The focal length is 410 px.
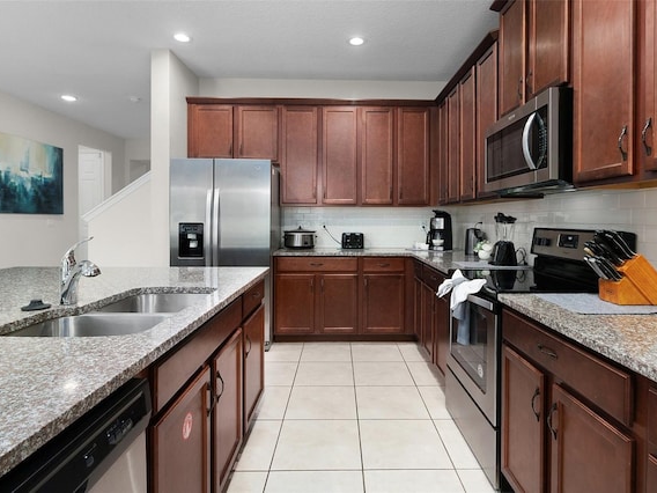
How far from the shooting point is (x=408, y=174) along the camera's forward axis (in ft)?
14.0

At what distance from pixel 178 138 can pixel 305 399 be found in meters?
2.77

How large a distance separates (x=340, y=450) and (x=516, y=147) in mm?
1856

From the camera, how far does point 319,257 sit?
3969 mm

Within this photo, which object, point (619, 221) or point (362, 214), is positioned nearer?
point (619, 221)

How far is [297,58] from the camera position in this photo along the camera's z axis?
387 cm

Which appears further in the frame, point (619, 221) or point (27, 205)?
point (27, 205)

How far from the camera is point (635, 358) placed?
912 mm

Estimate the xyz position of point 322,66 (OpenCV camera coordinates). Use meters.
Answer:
(-0.06, -1.79, 4.07)

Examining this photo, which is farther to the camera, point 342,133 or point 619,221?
point 342,133

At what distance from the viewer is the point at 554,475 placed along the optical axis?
1314 mm

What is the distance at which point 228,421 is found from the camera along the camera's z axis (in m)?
1.74

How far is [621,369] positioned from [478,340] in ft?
3.35

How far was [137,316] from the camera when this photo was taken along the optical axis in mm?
1470

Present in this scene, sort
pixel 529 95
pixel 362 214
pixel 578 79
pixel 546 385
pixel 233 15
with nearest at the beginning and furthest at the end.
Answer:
pixel 546 385
pixel 578 79
pixel 529 95
pixel 233 15
pixel 362 214

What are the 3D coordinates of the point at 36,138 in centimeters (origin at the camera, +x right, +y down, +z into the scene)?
(-398, -148, 572)

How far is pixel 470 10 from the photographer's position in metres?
2.98

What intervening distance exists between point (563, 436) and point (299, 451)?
133 centimetres

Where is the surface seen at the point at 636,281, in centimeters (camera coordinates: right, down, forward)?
(114, 13, 147)

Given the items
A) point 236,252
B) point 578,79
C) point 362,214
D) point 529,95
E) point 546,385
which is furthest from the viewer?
point 362,214

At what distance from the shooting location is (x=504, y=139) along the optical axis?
7.64ft

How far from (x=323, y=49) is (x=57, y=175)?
184 inches

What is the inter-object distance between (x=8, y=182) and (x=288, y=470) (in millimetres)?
5422
